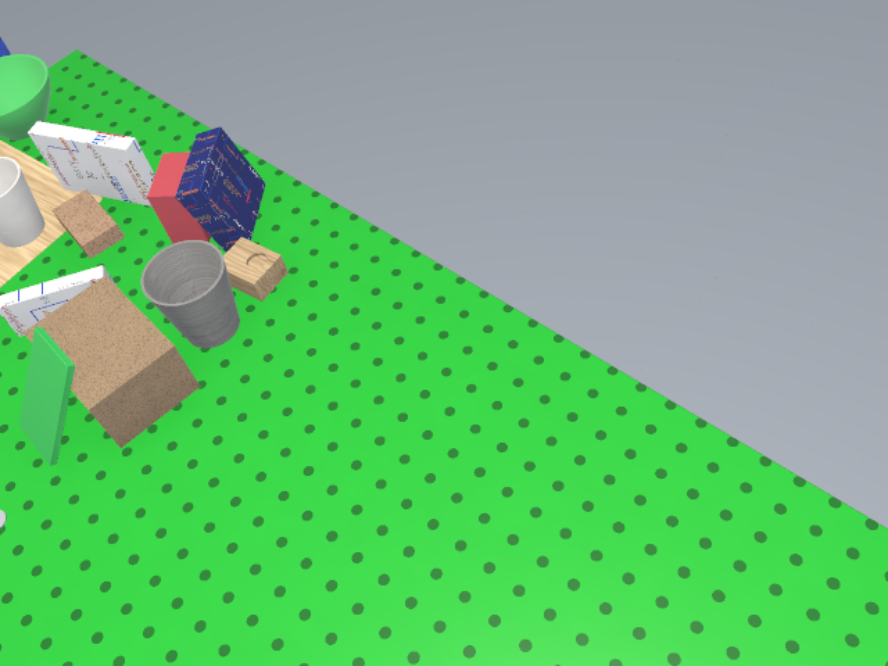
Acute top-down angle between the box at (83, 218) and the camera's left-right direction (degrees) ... 50
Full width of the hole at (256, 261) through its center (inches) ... 0.9
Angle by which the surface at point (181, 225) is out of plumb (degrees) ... 0
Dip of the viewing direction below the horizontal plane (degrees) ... 53
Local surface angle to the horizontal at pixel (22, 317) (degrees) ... 90
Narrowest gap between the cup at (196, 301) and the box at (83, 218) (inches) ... 6.4
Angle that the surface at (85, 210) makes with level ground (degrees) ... 0
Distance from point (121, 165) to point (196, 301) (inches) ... 10.9
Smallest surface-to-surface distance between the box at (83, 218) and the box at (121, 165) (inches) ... 0.5
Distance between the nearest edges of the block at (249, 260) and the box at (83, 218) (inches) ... 6.3
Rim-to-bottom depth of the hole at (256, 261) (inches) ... 0.2
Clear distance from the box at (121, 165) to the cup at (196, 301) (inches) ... 6.8
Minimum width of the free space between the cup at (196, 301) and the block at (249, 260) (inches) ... 0.7
